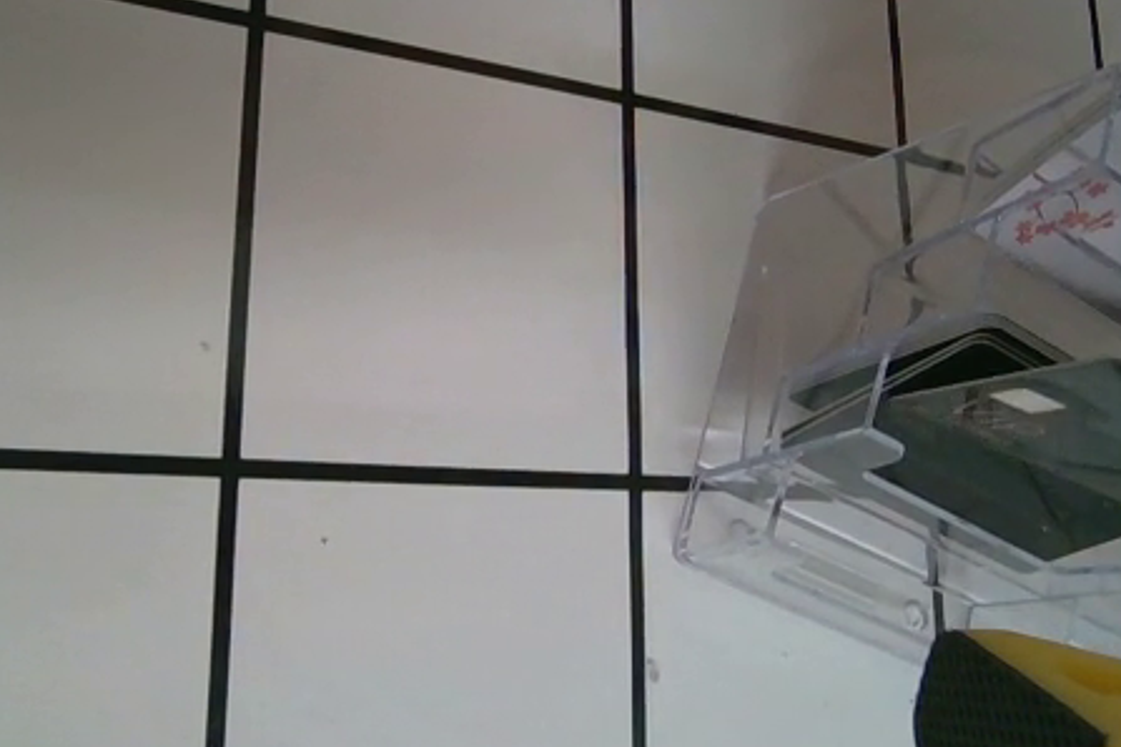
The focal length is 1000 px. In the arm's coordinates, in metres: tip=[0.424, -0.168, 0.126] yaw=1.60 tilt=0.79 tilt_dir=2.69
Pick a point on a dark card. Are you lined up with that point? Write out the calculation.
Dark card: at (1059, 447)
Where the gripper would land, going straight down: (191, 599)
Gap right in the image ≈ 0.167 m
Gap up in the image ≈ 0.030 m
Image right, in the arm's axes = (cos(yaw), sin(yaw)) = (cos(1.60), sin(1.60)) = (-0.029, 1.000)
Image up, in the arm's axes = (-sin(yaw), cos(yaw)) = (-1.000, -0.029)
Move = gap right × image right + gap up × image up = 0.167 × (-0.029, 1.000) + 0.030 × (-1.000, -0.029) = (-0.035, 0.166) m
New position = tip + move = (0.424, -0.168) + (-0.035, 0.166) = (0.389, -0.002) m
Length of the move = √((-0.035)² + 0.166²) = 0.170 m
Lined up (within 0.02 m)? 0.170 ≥ 0.02, so no
